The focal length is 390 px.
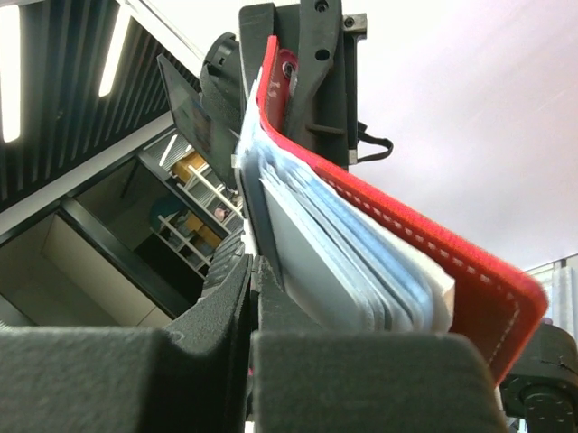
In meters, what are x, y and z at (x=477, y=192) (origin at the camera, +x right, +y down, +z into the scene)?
(0.300, -0.038, 0.632)

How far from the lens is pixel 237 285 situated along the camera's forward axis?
0.108m

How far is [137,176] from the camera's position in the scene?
4317 millimetres

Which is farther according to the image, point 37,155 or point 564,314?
point 37,155

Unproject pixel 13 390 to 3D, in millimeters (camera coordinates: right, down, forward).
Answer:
(-22, 14, 30)

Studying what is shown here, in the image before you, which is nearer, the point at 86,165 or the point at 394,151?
the point at 394,151

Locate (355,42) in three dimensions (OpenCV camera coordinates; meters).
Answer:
(0.039, -0.103, 0.231)

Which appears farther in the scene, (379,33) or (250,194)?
(379,33)

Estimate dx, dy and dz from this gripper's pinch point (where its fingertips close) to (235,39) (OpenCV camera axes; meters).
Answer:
(-0.032, -0.168, 0.174)

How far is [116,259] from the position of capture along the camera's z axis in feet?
12.373

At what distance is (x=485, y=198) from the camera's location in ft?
2.069

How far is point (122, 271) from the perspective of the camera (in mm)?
3794

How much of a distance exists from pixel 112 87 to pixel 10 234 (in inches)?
63.18

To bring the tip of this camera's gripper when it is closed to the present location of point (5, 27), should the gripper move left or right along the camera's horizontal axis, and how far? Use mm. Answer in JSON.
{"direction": "left", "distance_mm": 1521}

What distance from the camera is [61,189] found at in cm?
363.8

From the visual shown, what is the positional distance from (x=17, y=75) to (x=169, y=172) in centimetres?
196.2

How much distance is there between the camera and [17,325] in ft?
10.631

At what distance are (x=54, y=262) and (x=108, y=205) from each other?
0.892 m

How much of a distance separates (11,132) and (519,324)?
329.5cm

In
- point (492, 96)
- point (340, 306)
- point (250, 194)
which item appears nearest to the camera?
point (340, 306)

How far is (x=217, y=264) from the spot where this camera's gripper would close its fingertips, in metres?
0.730

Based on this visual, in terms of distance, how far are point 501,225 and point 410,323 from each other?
0.640 meters

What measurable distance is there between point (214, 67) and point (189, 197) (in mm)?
4012

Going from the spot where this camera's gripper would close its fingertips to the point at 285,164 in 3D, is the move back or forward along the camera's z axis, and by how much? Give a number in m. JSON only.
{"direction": "back", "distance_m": 0.031}

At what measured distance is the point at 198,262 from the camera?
429.7cm

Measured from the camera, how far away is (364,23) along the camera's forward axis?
23.1 centimetres

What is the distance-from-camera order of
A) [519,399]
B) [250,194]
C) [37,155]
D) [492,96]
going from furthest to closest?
1. [37,155]
2. [492,96]
3. [519,399]
4. [250,194]
